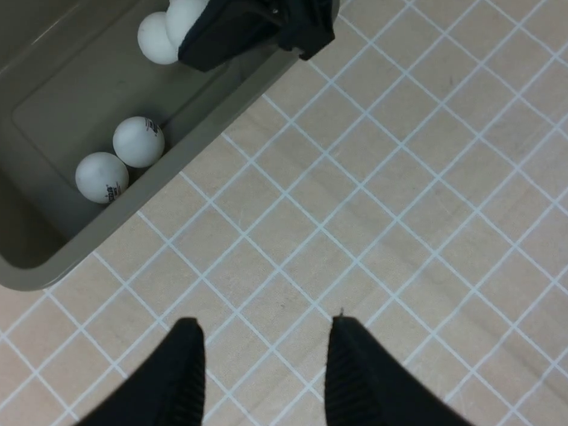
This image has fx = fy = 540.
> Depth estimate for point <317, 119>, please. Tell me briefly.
The range from the camera to point <317, 119> is 46.0 cm.
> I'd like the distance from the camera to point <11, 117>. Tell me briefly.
From where the picture was taken, point <11, 117> is about 45.7 cm away.
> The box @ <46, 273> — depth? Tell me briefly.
The box @ <46, 273> sits 34.2 cm from the camera.
